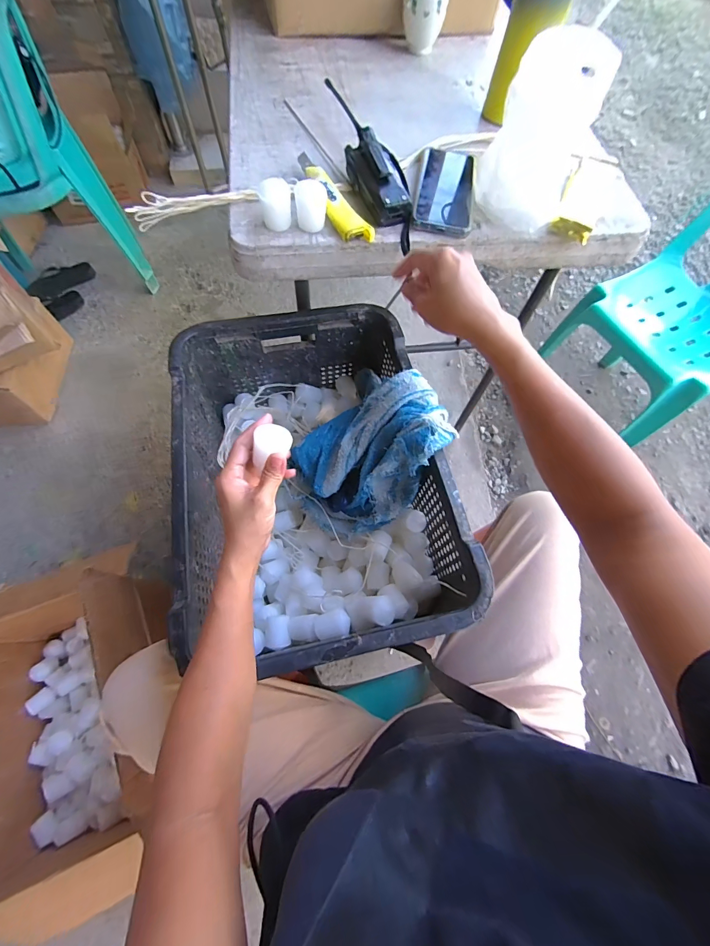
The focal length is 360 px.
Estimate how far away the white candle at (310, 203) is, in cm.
44.5
